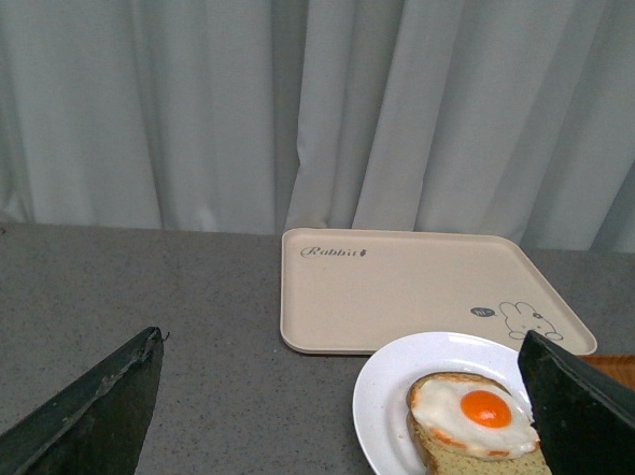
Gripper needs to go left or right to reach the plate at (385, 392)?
Right, that's it.
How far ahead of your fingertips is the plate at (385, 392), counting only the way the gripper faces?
The plate at (385, 392) is 21.6cm ahead.
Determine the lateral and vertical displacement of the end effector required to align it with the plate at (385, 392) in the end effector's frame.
Move 7.5cm right and 24.6cm down.
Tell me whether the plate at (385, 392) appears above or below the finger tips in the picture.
The plate at (385, 392) appears below the finger tips in the picture.
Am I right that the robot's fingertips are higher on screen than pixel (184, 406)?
Yes.
